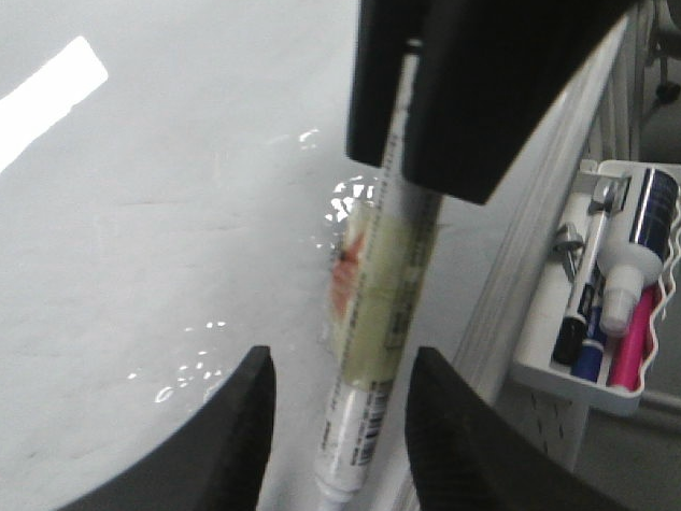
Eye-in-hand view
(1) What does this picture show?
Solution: Black gripper fingers are around a slim tube-shaped object with a pale yellow-green middle, above a grey surface, with a white tray of colourful items off to the right.
(2) What's the z-distance of pixel (403, 135) from the camera in mm? Answer in a sentence.
Solution: Along the camera's viewing axis, pixel (403, 135) is 106 millimeters out.
(3) Need depth of the white tray at (535, 369) from the camera. Report lengths in mm. Answer in a sentence.
Solution: The camera sees the white tray at (535, 369) at a depth of 371 millimeters.
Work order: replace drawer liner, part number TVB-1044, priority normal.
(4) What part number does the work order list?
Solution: TVB-1044
(5) Pixel (440, 165) and pixel (324, 104): which of them is farther from the lens? Answer in a sentence.
Solution: Comparing how far pixel (440, 165) and pixel (324, 104) are from the camera, the farther is pixel (324, 104).
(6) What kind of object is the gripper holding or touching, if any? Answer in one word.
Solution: Tube
(7) Could you check if pixel (600, 348) is closer to the camera than 200 millimeters? Return a boolean.
Solution: False
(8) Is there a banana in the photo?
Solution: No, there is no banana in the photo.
